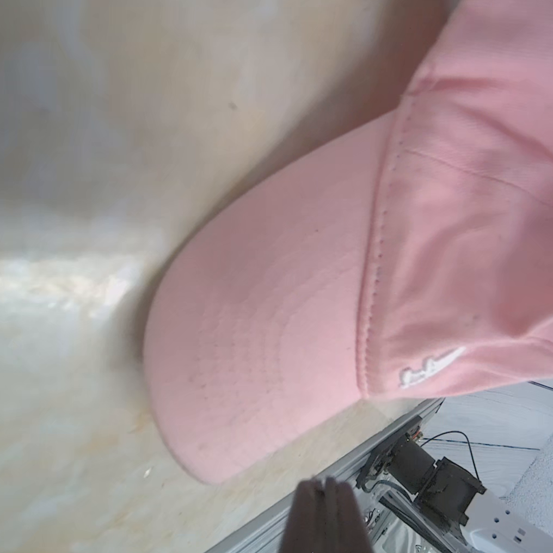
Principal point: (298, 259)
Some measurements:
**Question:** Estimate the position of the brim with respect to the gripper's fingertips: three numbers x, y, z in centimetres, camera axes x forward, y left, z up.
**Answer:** [2.4, 2.0, 3.3]

